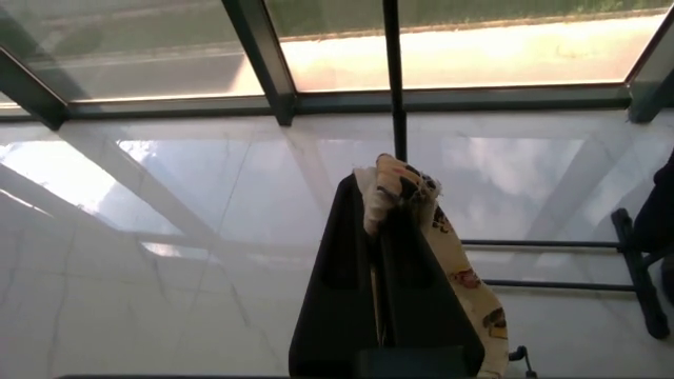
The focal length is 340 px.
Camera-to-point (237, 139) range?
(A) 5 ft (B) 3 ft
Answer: (A) 5 ft
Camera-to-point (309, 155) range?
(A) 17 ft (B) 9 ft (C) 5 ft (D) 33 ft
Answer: (C) 5 ft
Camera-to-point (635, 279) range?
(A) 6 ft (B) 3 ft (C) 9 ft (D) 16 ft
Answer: (B) 3 ft
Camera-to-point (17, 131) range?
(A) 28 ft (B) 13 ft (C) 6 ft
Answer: (C) 6 ft
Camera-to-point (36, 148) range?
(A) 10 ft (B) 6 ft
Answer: (B) 6 ft
